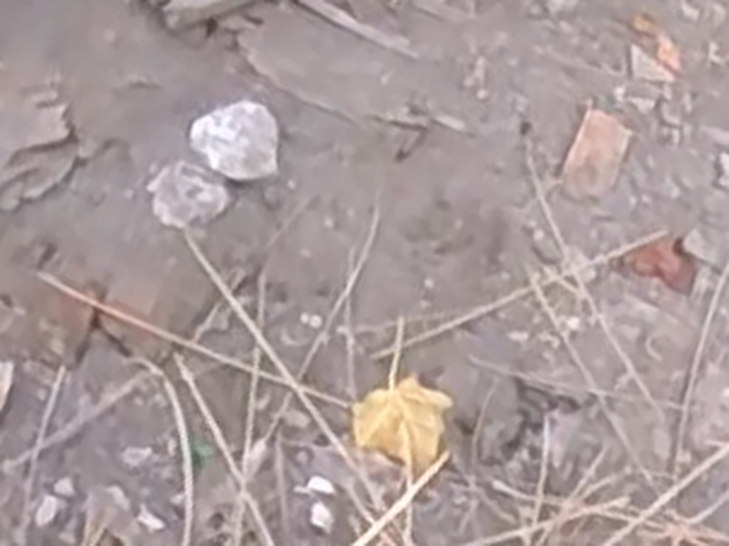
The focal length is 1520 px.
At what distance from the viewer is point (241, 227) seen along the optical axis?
106.9 centimetres

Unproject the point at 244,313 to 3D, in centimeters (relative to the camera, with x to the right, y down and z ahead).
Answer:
(-8.0, 2.7, 104.3)

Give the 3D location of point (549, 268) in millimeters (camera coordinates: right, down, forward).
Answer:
(131, -3, 1067)

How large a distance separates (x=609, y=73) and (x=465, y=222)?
0.182 meters

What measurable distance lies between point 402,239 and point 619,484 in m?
0.231

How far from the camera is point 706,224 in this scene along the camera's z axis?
1090mm

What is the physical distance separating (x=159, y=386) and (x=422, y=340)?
0.578 ft

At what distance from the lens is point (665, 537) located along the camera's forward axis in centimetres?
95.1

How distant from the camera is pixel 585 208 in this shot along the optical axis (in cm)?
108.6

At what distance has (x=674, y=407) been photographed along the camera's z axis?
1014 mm

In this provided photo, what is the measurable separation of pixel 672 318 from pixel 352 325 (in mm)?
221

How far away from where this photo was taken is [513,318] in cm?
104.7

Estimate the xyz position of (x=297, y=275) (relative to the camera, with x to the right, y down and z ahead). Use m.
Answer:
(-0.046, 0.001, 1.061)

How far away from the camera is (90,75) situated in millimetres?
1129

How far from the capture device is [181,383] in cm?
102.1

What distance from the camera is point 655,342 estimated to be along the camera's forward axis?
103.8cm

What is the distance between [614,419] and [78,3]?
51.2 centimetres

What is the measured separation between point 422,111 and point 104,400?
0.313m
